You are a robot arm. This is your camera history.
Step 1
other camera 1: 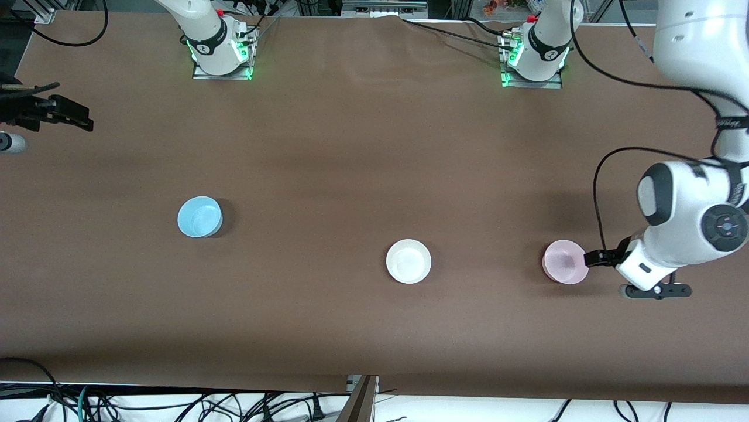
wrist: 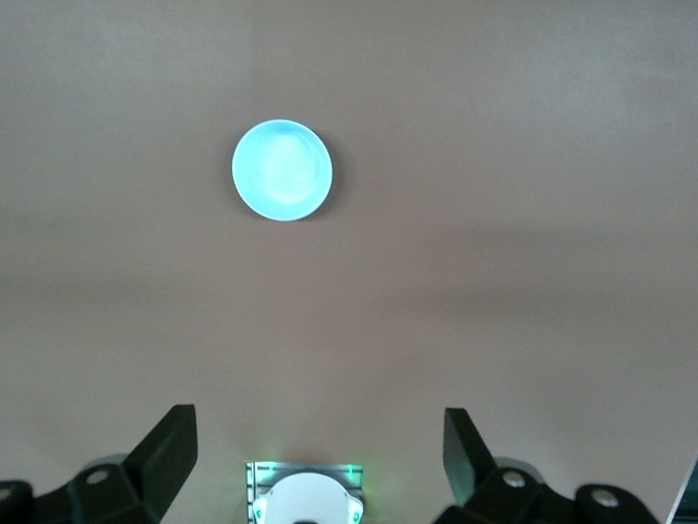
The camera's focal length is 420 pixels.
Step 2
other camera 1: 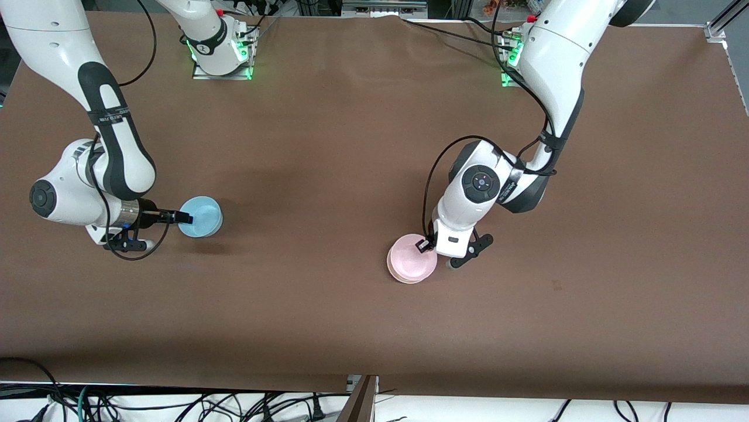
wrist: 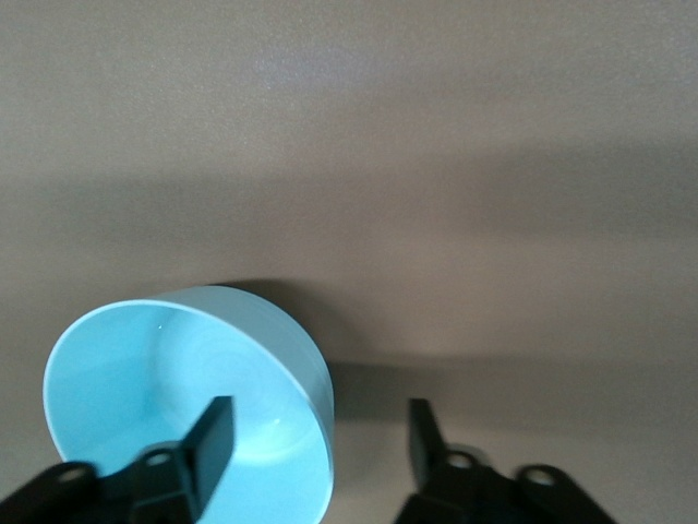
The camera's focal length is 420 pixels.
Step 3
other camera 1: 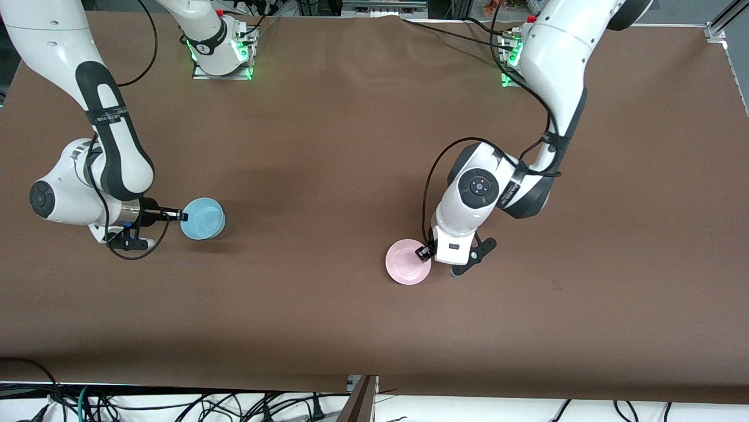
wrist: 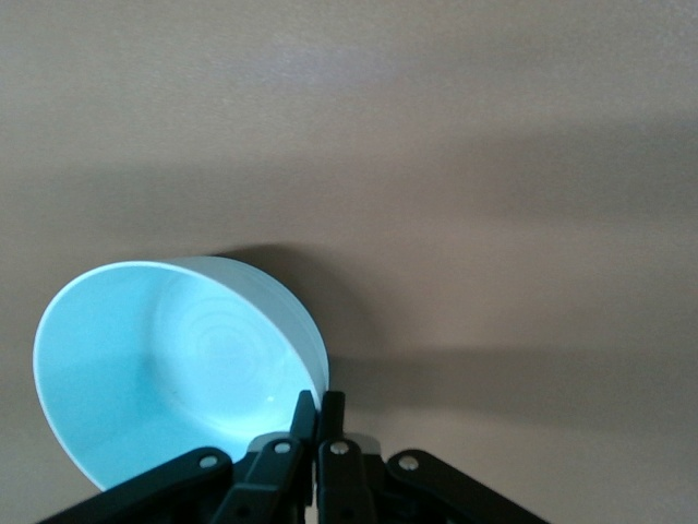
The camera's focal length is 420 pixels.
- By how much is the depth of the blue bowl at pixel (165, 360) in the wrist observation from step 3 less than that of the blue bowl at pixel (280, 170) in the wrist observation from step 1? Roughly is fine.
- 35 centimetres
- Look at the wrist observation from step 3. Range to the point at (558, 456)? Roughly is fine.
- 18 centimetres
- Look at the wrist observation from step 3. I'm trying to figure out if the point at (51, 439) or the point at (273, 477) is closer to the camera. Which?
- the point at (273, 477)
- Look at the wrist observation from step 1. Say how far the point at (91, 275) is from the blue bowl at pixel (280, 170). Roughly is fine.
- 31 centimetres
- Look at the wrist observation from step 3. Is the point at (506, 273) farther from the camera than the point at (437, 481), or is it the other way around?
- the point at (506, 273)
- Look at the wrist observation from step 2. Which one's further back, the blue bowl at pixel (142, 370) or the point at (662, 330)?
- the blue bowl at pixel (142, 370)
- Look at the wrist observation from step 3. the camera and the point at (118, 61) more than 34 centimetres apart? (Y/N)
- N
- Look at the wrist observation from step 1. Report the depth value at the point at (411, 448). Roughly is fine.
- 69 centimetres
